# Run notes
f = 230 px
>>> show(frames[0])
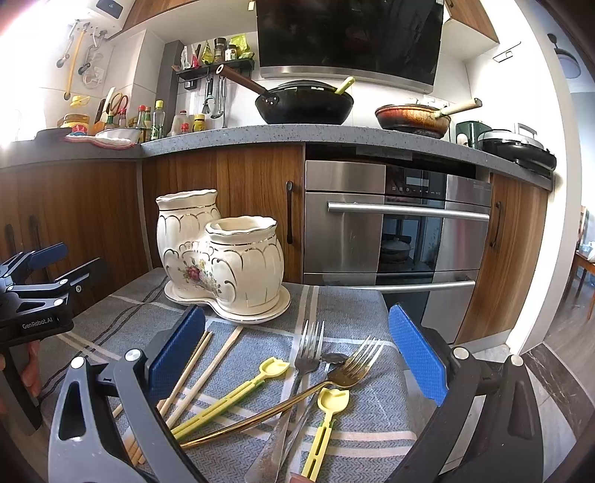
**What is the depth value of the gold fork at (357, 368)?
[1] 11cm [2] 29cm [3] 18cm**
[3]

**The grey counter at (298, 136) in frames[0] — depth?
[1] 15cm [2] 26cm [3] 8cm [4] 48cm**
[4]

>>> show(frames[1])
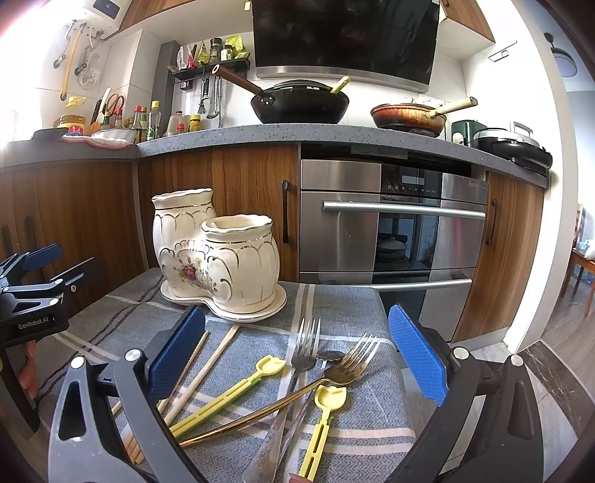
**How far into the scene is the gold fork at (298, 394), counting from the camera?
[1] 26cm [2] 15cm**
[2]

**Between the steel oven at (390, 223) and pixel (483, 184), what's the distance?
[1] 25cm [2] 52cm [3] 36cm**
[3]

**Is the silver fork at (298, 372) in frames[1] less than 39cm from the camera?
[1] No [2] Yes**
[2]

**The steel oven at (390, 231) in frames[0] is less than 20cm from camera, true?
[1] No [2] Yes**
[1]

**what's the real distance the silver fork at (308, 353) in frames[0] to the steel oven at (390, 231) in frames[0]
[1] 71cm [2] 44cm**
[2]

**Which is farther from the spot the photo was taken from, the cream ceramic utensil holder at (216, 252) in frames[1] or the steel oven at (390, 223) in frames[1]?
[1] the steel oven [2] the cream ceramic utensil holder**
[1]

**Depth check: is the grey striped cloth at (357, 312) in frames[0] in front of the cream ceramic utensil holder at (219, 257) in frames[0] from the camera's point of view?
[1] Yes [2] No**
[2]

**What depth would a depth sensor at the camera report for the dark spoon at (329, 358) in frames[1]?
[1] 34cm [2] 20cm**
[2]

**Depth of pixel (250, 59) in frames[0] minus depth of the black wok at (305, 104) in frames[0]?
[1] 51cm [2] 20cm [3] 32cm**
[2]

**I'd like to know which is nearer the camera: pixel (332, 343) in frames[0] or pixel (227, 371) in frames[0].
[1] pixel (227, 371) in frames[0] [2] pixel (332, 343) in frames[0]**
[1]

